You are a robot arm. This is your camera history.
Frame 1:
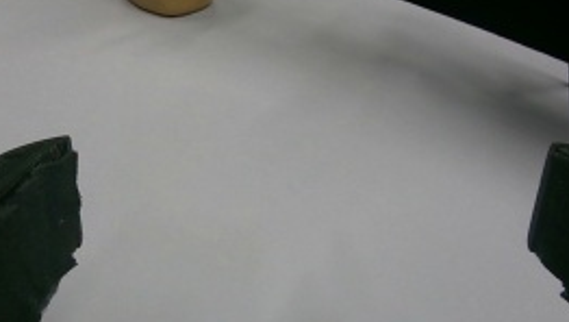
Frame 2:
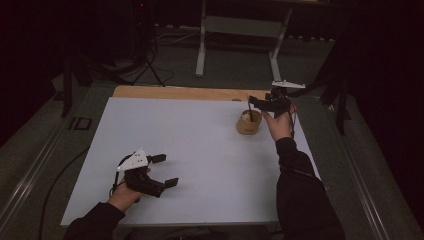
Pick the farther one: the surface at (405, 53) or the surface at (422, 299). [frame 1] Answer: It would be the surface at (405, 53).
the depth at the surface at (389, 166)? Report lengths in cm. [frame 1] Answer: It's 29.4cm away.
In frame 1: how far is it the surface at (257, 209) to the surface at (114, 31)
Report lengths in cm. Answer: Around 19.8cm.
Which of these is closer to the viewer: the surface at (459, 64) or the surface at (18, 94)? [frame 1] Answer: Closer: the surface at (18, 94)
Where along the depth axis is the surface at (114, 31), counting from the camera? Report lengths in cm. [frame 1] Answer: 34.4cm from the camera.
